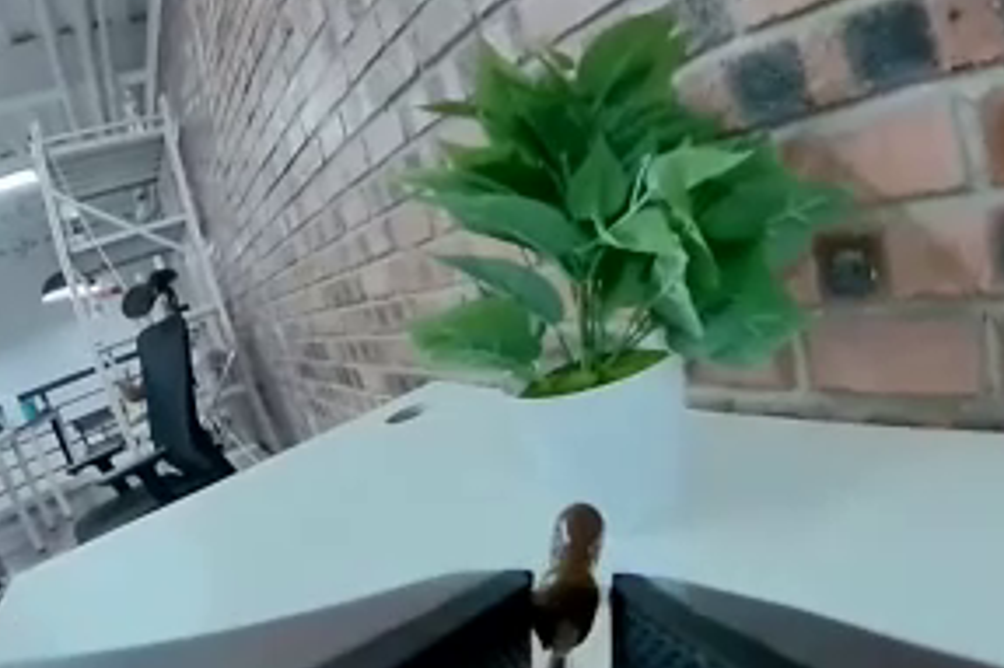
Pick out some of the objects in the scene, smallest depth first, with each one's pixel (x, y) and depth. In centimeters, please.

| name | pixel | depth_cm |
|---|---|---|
| green potted plant | [641, 239] | 21.5 |
| black office chair | [187, 459] | 150.0 |
| white metal scaffold | [120, 204] | 226.6 |

